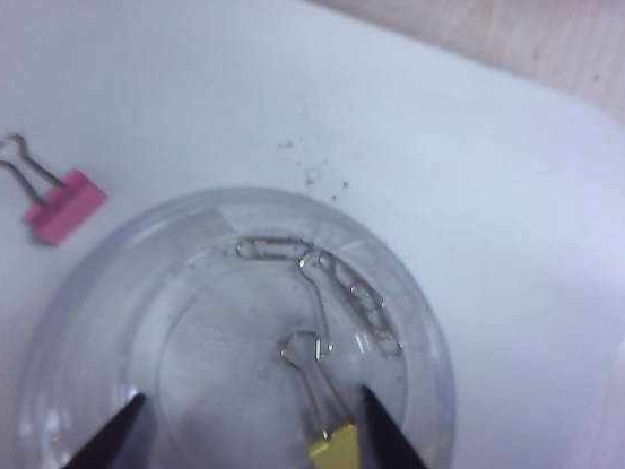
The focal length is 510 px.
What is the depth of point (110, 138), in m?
0.202
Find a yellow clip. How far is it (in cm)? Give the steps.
Pixel: (329, 451)
Edges: (310, 445), (358, 445)
Span in pixels = 358 - 310 = 48 px
Actual span ~ 1.6 cm
Depth = focal length * actual span / span in pixels = 510 * 1.6 / 48 = 17.0 cm
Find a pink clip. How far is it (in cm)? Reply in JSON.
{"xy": [58, 214], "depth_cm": 18.6}
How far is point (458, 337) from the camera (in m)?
0.179
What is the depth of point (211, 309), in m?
0.183
